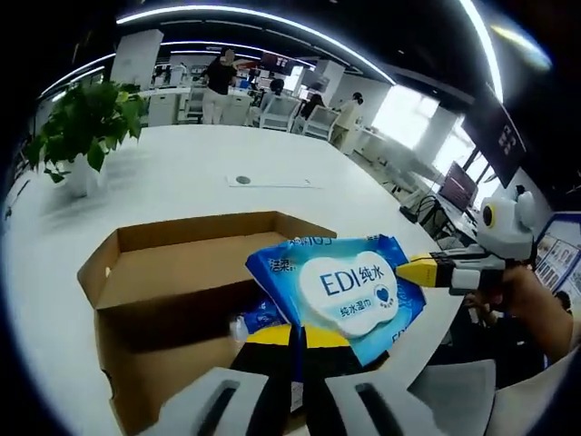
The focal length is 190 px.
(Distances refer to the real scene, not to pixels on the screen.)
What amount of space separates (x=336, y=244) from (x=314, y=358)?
98mm

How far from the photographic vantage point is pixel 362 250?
0.177m

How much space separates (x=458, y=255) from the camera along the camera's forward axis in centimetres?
16.6

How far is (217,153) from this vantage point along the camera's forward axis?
0.556m

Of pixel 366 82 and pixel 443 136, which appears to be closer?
pixel 443 136

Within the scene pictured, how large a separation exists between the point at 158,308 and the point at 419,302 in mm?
280

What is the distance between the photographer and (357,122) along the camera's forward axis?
3307mm

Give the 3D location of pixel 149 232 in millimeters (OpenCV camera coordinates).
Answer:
(-235, -7, 232)

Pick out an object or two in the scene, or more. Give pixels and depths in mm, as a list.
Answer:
- open brown shoe box (163, 272): 182 mm

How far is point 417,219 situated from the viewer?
2.318ft

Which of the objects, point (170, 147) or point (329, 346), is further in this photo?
point (170, 147)

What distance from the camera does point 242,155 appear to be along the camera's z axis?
1.963 feet

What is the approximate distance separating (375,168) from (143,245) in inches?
177.55

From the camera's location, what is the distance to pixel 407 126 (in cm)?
354.9

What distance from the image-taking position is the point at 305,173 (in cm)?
64.8

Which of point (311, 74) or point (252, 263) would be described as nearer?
point (252, 263)

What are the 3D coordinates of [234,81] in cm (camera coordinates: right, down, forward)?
(-88.4, -212.0, 184.6)

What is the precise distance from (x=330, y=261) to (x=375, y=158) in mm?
4765
